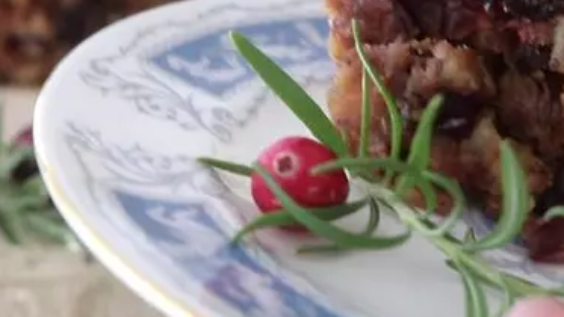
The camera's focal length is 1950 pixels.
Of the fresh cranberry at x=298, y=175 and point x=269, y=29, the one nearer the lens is the fresh cranberry at x=298, y=175.
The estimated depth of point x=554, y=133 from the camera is 324 mm.
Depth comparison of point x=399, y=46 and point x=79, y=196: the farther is point x=399, y=46.
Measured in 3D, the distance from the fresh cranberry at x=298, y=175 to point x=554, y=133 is 50 mm.
